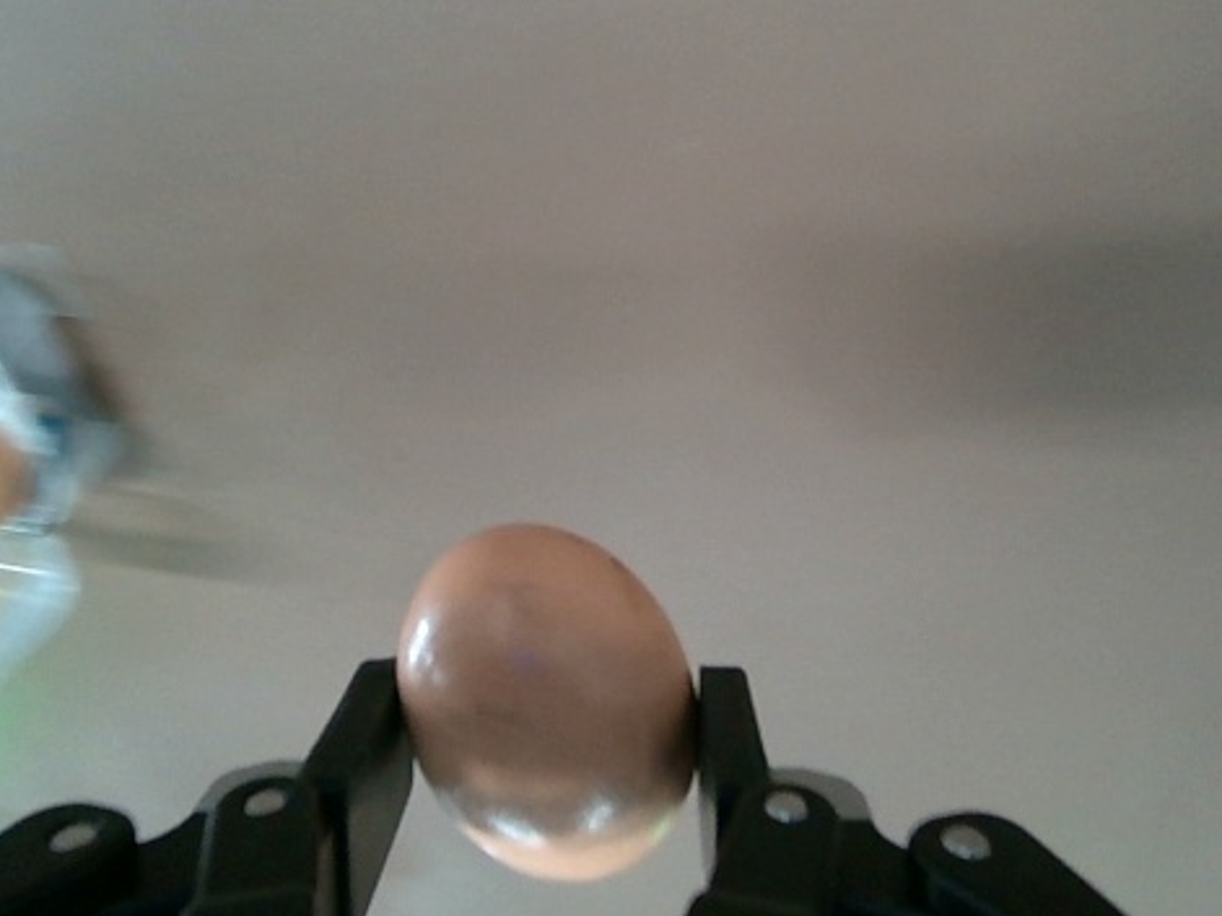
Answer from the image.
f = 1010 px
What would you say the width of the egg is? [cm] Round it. Something like 4 cm.
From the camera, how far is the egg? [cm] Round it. The egg sits about 14 cm away.
